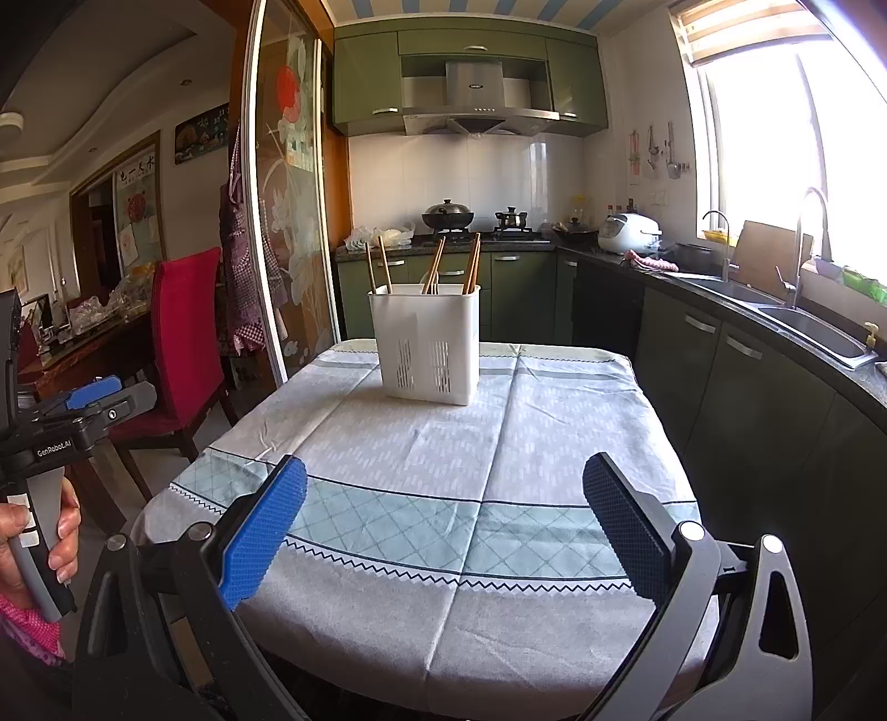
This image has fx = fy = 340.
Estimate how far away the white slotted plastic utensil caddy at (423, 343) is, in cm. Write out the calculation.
Actual size: about 14.1 cm
Endpoints: (377, 343), (478, 344)
Apparent size = sqrt((478 - 377)^2 + (344 - 343)^2) = 101 px
Depth = focal length * actual size / apparent size = 340 * 14.1 / 101 = 47.5 cm
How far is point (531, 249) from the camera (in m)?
1.837
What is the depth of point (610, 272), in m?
1.268
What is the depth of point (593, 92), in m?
1.531
